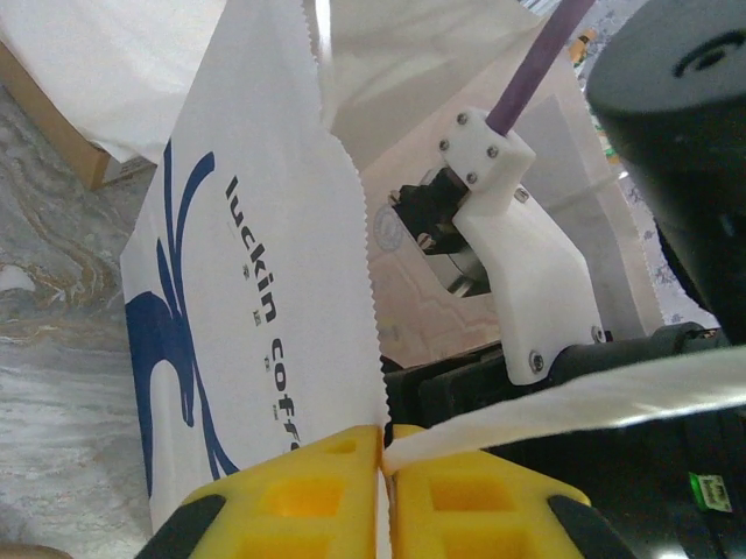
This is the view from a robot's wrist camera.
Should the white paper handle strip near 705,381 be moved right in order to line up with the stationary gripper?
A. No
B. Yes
A.
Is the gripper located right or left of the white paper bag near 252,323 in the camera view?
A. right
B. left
A.
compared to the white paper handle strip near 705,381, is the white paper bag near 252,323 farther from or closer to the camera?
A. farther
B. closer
A.
